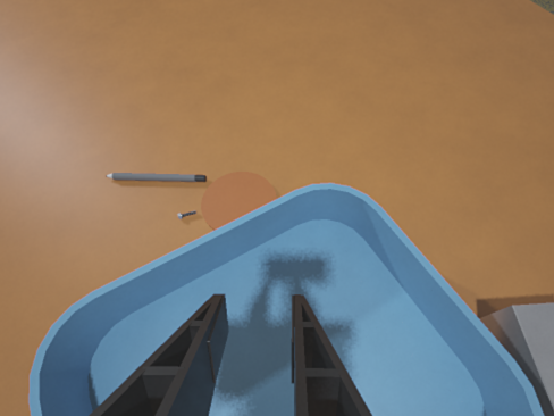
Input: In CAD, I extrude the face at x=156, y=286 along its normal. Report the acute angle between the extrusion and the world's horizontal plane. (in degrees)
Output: Roughly 0°
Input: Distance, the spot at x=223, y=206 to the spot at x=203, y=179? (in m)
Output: Roughly 0.045 metres
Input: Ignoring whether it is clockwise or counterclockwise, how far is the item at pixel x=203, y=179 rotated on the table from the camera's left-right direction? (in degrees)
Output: Roughly 4°
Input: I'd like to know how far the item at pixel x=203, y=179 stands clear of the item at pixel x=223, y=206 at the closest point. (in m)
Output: Roughly 0.008 metres
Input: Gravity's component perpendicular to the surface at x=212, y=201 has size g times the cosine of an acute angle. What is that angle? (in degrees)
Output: Roughly 0°
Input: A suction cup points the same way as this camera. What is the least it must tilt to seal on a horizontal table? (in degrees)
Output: Roughly 32°
